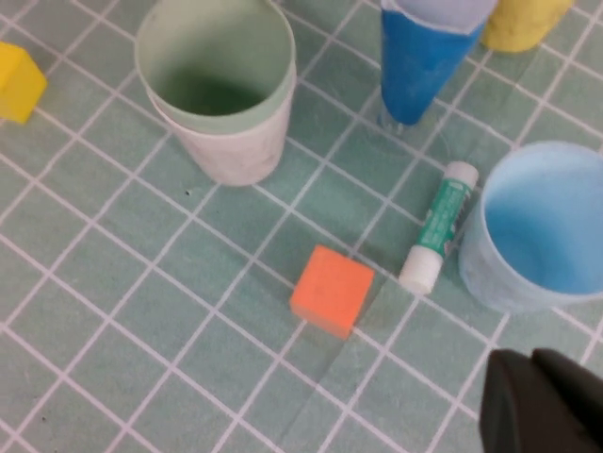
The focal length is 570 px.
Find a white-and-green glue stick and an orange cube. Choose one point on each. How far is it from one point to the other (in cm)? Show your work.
White-and-green glue stick: at (438, 227), depth: about 36.5 cm
Orange cube: at (332, 292), depth: about 32.2 cm
Gap across the image: about 8.0 cm
Depth gap = 36.5 - 32.2 = 4.3 cm
Distance = sqrt(gap across the image^2 + depth gap^2) = sqrt(8.0^2 + 4.3^2) = 9.1 cm
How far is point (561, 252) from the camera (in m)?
0.364
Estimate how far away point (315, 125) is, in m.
0.397
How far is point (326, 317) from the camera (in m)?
0.318
